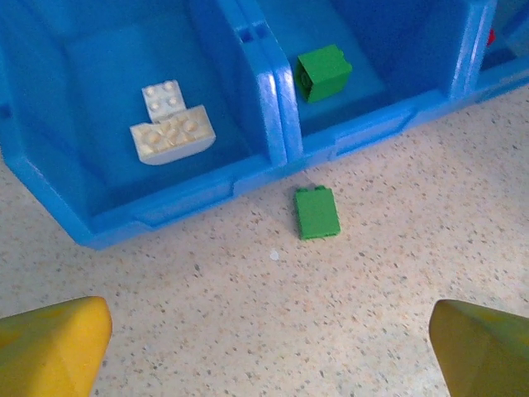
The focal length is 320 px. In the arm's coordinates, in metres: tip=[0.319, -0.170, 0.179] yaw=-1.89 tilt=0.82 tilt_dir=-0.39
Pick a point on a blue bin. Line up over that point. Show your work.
Blue bin: at (79, 58)
Spot straight below the gripper: (254, 315)
Offset right in the picture ≈ -0.176 m
Offset up in the picture ≈ 0.236 m
Picture right, in the arm's axes = (cos(yaw), sin(yaw)) = (cos(-1.89), sin(-1.89)) = (-0.314, -0.949)
Picture up, in the arm's axes = (-sin(yaw), cos(yaw)) = (0.949, -0.314)
Move = offset right × picture right + offset up × picture up = -0.176 × (-0.314, -0.949) + 0.236 × (0.949, -0.314) = (0.279, 0.093) m
Target = tip + move = (0.319, -0.170) + (0.279, 0.093) = (0.598, -0.077) m
Length of the move = √(0.279² + 0.093²) = 0.294 m
Already lined up (within 0.02 m)? 0.294 ≥ 0.02, so no
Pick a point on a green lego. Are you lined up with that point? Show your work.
Green lego: at (322, 72)
Spot straight below the gripper: (254, 315)
Offset right in the picture ≈ 0.056 m
Offset up in the picture ≈ 0.200 m
Picture right, in the arm's axes = (cos(yaw), sin(yaw)) = (cos(-1.89), sin(-1.89)) = (-0.314, -0.949)
Picture up, in the arm's axes = (-sin(yaw), cos(yaw)) = (0.949, -0.314)
Move = offset right × picture right + offset up × picture up = 0.056 × (-0.314, -0.949) + 0.200 × (0.949, -0.314) = (0.172, -0.116) m
Target = tip + move = (0.319, -0.170) + (0.172, -0.116) = (0.491, -0.286) m
Length of the move = √(0.172² + (-0.116)²) = 0.207 m
Lined up (within 0.02 m)? 0.207 ≥ 0.02, so no
